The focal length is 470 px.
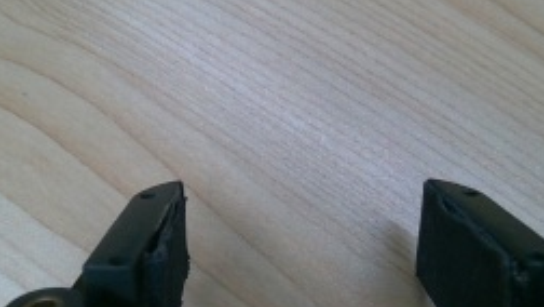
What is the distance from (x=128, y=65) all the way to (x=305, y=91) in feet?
0.17

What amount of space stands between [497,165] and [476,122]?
0.01 meters

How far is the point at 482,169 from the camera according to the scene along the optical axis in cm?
12.1

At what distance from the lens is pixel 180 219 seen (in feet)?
0.29

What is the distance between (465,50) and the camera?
13.4 cm

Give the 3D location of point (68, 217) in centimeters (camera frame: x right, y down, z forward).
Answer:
(-5.2, 1.6, 11.8)

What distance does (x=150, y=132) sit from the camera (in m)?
0.13

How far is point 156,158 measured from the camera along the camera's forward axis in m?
0.12

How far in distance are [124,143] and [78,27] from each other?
0.136 ft

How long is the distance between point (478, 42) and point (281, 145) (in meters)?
0.06

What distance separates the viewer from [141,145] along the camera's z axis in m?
0.12

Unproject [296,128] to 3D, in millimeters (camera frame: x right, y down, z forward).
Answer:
(7, -6, 126)

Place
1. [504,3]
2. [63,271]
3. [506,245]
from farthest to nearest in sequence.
[504,3]
[63,271]
[506,245]

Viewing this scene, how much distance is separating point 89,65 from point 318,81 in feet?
0.21

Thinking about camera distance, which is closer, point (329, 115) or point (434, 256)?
point (434, 256)

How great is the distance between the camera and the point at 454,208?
82 mm

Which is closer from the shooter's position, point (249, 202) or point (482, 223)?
point (482, 223)

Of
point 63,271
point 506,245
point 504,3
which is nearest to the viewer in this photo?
point 506,245

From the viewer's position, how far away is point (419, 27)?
138 millimetres

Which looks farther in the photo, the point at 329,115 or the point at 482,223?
the point at 329,115

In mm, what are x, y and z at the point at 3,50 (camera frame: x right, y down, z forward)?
(-79, -30, 137)

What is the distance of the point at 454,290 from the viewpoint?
0.266 feet

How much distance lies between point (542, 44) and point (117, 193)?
4.88 inches
